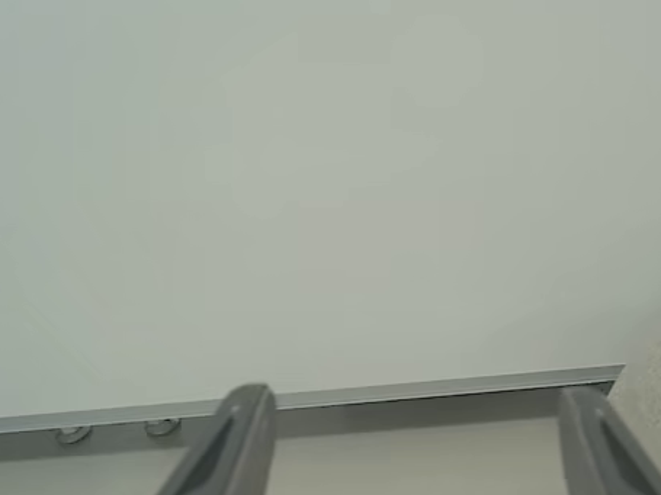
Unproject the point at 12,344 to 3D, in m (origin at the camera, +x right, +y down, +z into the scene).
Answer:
(-0.294, 0.092, 0.678)

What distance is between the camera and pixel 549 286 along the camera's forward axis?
0.615 meters

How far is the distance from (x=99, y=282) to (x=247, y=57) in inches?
9.45

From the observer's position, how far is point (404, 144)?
563 mm

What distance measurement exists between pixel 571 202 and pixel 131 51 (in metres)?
0.352

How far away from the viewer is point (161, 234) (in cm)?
61.2

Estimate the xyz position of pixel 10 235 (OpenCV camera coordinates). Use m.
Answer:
(-0.265, -0.007, 0.620)

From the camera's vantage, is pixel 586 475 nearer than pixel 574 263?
Yes

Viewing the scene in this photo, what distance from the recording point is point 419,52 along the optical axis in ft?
1.736

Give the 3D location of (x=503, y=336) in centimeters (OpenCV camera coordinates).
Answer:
(15.9, 8.2, 64.2)

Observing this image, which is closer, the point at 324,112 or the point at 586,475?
the point at 586,475

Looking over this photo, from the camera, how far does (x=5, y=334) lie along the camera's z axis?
67.1 cm

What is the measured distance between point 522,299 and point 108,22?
0.390 metres

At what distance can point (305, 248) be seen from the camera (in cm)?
61.0

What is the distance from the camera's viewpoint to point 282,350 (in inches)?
26.17

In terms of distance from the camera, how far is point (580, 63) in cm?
52.4

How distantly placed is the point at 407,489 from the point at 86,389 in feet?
1.071

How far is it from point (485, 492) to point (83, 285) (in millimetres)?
409

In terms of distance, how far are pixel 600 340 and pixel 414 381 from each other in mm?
178

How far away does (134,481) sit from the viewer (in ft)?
2.382
